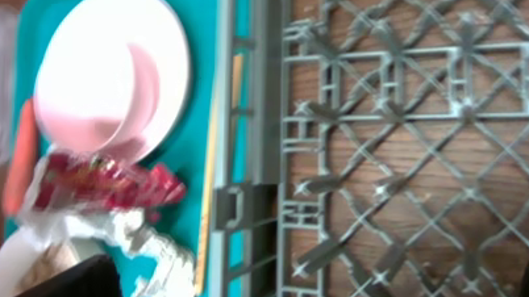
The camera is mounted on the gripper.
The distance between the camera and the carrot comes out to 45.1 centimeters.
The actual length of the shiny red snack wrapper is close to 12.8 centimeters.
The shiny red snack wrapper is at a depth of 39.4 centimeters.
